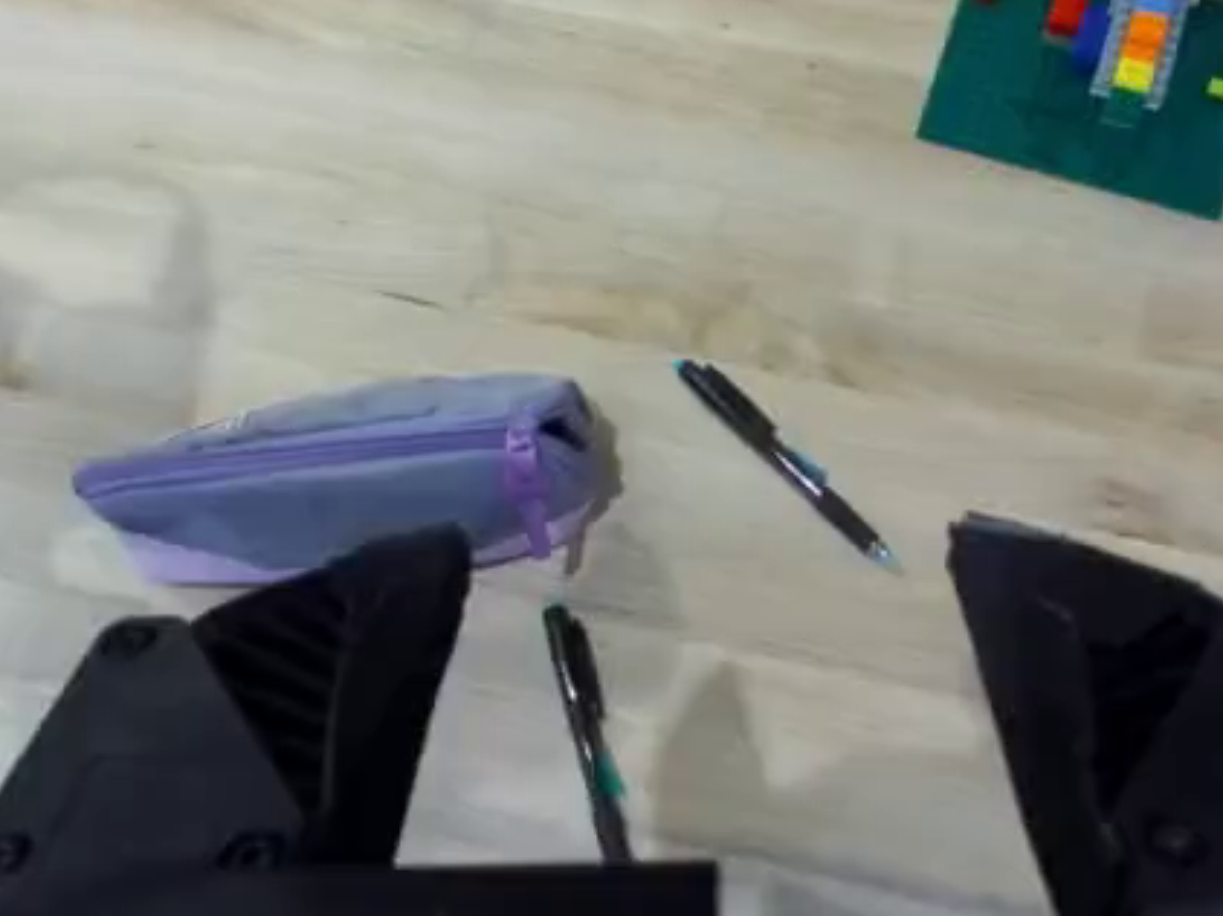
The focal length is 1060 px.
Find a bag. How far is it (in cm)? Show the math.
Pixel: (337, 471)
Endpoints: (87, 503), (604, 458)
Span in pixels = √((604 - 87)² + (503 - 458)²) = 519 px
Actual span ≈ 21.0 cm
Distance = focal length · actual span / span in pixels = 1060 · 21.0 / 519 = 42.9 cm
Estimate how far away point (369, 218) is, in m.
0.555
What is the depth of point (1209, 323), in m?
0.525
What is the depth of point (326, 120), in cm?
57.2
